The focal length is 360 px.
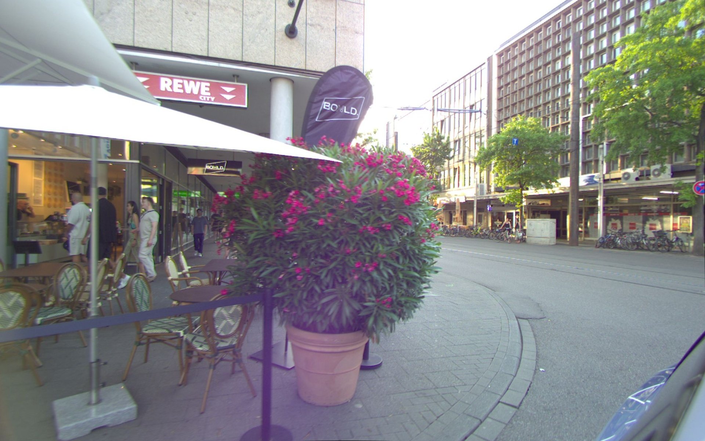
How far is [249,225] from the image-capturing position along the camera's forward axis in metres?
2.41

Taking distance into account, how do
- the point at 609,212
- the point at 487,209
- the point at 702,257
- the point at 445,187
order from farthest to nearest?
the point at 445,187, the point at 487,209, the point at 609,212, the point at 702,257

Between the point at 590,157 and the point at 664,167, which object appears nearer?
the point at 664,167

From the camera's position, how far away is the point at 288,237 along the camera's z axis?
241 cm

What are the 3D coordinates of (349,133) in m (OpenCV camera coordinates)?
(0.02, -0.88, 4.05)

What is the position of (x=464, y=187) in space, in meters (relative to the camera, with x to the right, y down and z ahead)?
(13.00, -3.05, 40.49)

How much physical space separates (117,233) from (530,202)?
1136 inches

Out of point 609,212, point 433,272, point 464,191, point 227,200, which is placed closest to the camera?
point 227,200

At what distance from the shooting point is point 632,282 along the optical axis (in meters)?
9.15

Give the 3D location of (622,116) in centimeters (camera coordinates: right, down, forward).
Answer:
(1231, -429, 1632)

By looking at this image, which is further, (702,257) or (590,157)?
(590,157)

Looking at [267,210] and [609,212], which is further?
[609,212]

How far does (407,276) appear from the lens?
30.5ft

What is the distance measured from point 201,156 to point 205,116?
1396 cm

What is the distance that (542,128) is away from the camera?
25.5 m

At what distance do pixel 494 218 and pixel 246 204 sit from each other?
121 feet

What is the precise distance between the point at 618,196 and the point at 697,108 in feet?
40.5

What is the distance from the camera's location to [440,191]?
1804 inches

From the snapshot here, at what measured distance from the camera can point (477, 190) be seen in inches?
1321

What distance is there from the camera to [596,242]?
23361mm

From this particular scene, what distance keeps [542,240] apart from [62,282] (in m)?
25.7

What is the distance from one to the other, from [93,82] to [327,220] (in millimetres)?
1790

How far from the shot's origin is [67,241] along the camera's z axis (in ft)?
25.4
